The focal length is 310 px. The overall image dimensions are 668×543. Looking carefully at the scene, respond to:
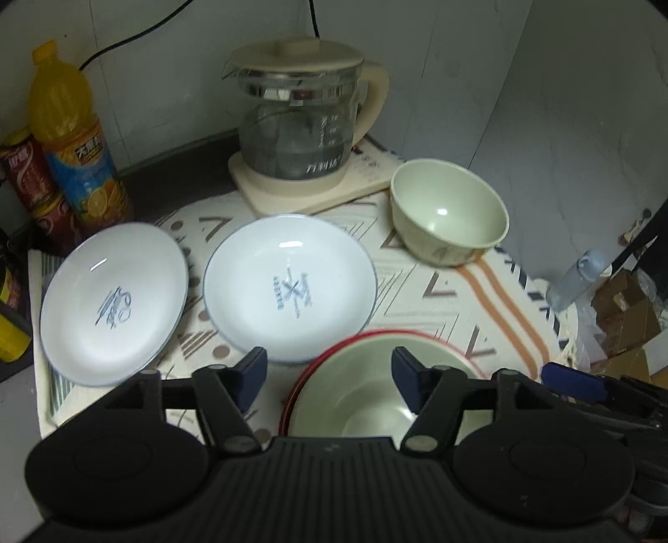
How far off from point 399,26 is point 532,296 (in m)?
0.511

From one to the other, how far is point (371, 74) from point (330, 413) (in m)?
0.391

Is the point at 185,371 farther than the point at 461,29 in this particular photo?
No

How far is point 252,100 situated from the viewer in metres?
0.290

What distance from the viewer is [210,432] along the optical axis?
6.4 centimetres

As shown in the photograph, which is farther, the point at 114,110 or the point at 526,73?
the point at 526,73

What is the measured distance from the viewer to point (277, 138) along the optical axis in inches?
12.45

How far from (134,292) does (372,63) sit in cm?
41.4

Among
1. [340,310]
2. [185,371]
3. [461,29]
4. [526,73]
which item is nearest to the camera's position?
[185,371]

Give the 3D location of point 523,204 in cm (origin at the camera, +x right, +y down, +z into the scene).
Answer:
(63.4, -24.1, 85.4)

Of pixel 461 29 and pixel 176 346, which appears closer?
pixel 176 346

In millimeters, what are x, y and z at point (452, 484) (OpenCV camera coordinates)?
(24, 40, 47)

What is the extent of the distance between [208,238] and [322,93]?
217mm

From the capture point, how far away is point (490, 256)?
0.385 meters

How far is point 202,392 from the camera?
0.264 ft

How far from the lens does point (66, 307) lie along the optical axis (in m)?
0.269

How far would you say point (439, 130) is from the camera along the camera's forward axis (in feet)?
2.407

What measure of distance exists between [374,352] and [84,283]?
0.346 meters

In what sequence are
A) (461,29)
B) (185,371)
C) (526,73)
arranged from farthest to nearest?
(526,73), (461,29), (185,371)

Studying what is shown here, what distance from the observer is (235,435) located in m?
0.062

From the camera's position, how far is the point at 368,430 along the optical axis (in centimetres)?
23.9

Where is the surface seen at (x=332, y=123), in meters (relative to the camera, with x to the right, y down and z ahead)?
(0.002, -0.168, 0.310)

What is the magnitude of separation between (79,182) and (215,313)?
0.765 feet
